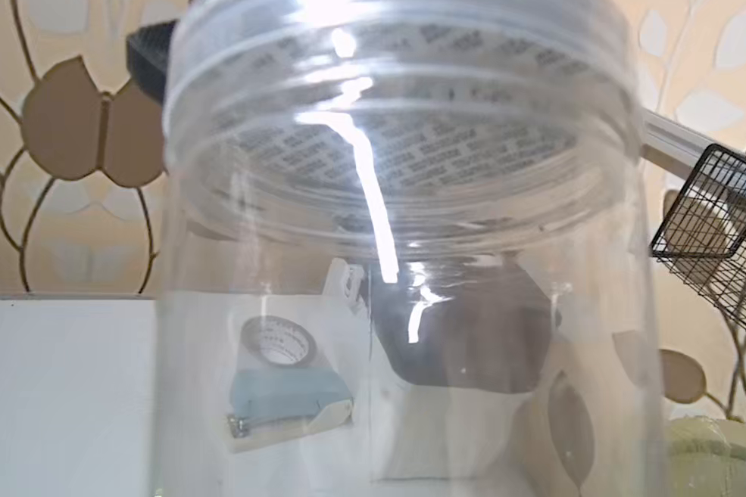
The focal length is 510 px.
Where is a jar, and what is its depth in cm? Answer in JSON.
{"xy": [366, 327], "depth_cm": 6.1}
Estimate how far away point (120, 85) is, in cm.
60.6
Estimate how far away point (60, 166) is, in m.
0.623
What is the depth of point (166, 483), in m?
0.060
